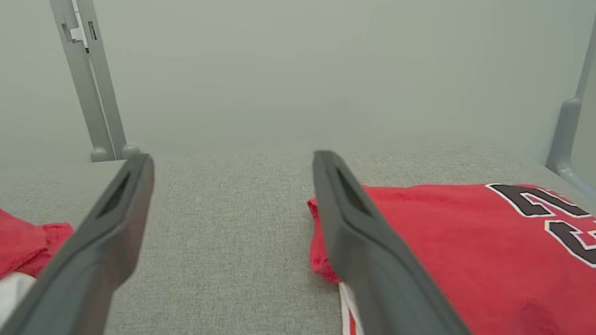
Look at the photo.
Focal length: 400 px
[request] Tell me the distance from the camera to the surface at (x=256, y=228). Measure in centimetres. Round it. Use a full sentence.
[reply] The surface at (x=256, y=228) appears at a camera distance of 35 centimetres.
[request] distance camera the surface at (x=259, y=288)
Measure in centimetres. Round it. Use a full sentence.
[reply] Measured from the camera, the surface at (x=259, y=288) is 30 centimetres away.
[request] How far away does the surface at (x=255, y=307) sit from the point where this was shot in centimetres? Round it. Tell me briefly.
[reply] The surface at (x=255, y=307) is at a depth of 28 centimetres.
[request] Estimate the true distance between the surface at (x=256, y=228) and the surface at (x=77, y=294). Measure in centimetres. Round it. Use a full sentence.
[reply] Between the surface at (x=256, y=228) and the surface at (x=77, y=294), the distance is 29 centimetres.
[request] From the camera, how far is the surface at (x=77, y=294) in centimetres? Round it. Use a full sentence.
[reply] From where the picture was taken, the surface at (x=77, y=294) is about 7 centimetres away.
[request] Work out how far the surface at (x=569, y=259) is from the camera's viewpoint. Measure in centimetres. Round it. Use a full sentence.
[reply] From the viewpoint of this photo, the surface at (x=569, y=259) is 29 centimetres away.
